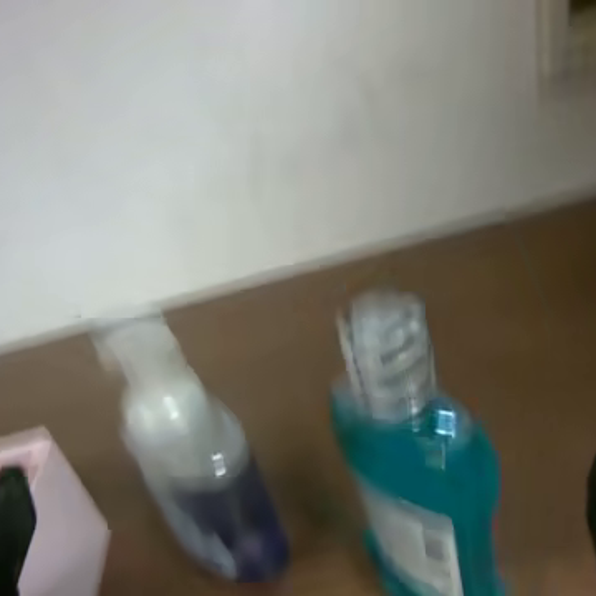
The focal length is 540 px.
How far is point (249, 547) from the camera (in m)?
0.288
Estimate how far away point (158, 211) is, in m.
0.606
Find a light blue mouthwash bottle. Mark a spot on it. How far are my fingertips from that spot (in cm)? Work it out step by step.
Where the fingertips would meet: pixel (287, 493), depth ≈ 9.5 cm
Light blue mouthwash bottle: pixel (419, 454), depth ≈ 19.0 cm
Ahead = object depth - fingertip depth = 19.0 - 9.5 = 9.5 cm
Right of the fingertips ≈ 4.7 cm
Down from the fingertips ≈ 2.1 cm
Straight-line distance = sqrt(ahead^2 + right^2 + down^2) = sqrt(9.5^2 + 4.7^2 + 2.1^2) = 10.8 cm
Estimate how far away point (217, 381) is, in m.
0.490
